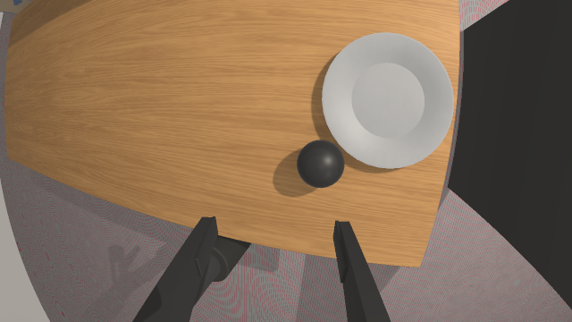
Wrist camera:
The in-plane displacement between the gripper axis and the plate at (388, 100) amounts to 15 centimetres right and 4 centimetres up.
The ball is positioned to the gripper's right.
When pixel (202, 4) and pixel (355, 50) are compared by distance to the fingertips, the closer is pixel (355, 50).
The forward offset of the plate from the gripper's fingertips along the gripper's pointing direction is 22 centimetres.
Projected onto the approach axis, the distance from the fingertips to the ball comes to 16 centimetres.
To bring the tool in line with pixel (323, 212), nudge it right.
